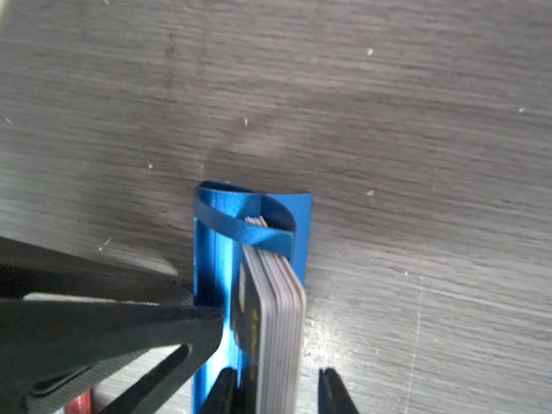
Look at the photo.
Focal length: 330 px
**Question:** Work out whether pixel (x=93, y=75) or pixel (x=330, y=8) is the more distant one.
A: pixel (x=330, y=8) B: pixel (x=93, y=75)
**Answer:** B: pixel (x=93, y=75)

**Question:** What's the distance from my viewpoint to the blue rack at (x=208, y=257)?
A: 0.122 metres B: 0.084 metres C: 0.058 metres
**Answer:** A: 0.122 metres

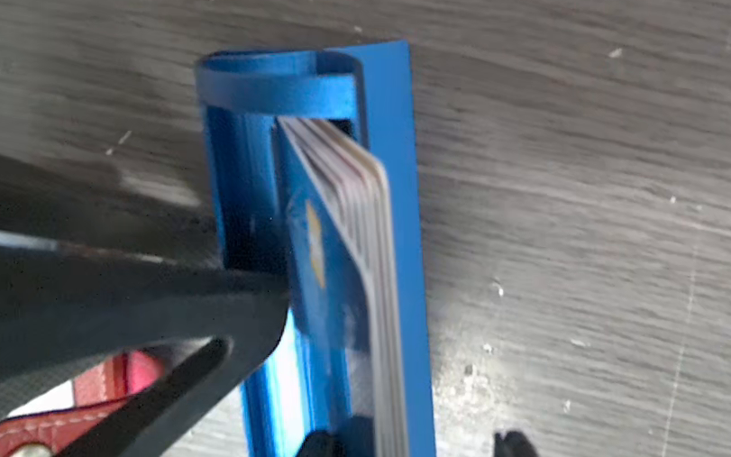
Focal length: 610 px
**Question:** Work out whether the credit cards at (x=378, y=281) or pixel (x=622, y=143) is the more distant one.
A: pixel (x=622, y=143) B: the credit cards at (x=378, y=281)
**Answer:** A: pixel (x=622, y=143)

**Question:** What's the distance from my viewpoint to pixel (x=674, y=186)?
A: 0.033 metres B: 0.127 metres C: 0.249 metres D: 0.065 metres
**Answer:** B: 0.127 metres

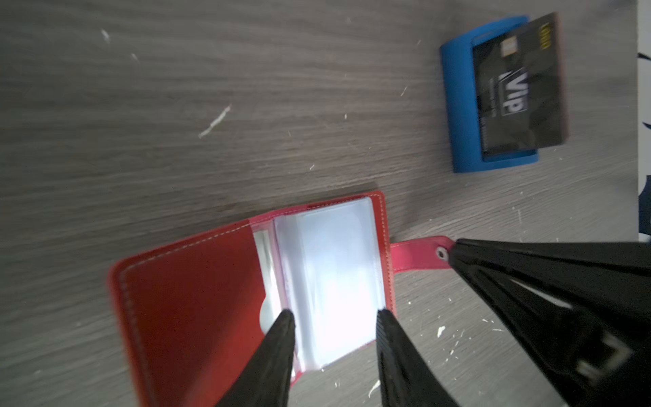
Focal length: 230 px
**Question:** Work out whether pixel (x=505, y=303) or pixel (x=445, y=98) is the more distant one.
A: pixel (x=445, y=98) B: pixel (x=505, y=303)
**Answer:** A: pixel (x=445, y=98)

**Question:** What's the distance from my viewpoint to the blue rack at (x=458, y=105)?
A: 0.118 metres B: 0.043 metres C: 0.071 metres D: 0.194 metres
**Answer:** D: 0.194 metres

